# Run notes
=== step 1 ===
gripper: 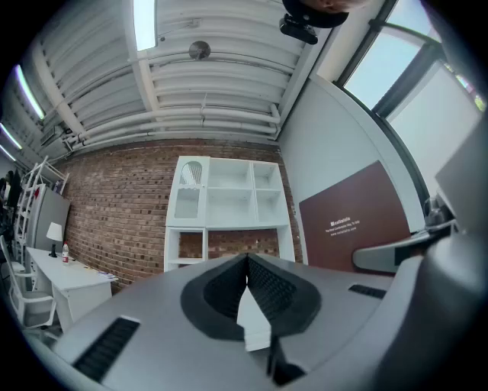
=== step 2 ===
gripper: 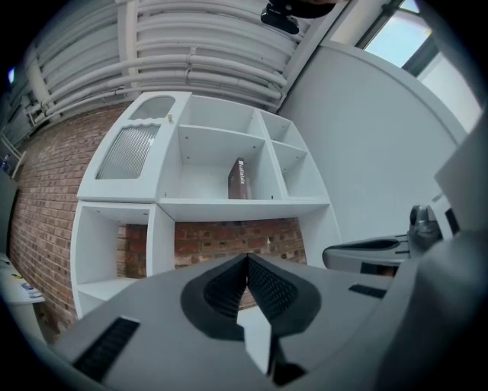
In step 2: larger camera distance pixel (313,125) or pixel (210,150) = pixel (313,125)
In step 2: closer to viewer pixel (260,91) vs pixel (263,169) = pixel (263,169)
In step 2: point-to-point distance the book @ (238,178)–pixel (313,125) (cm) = 100.9
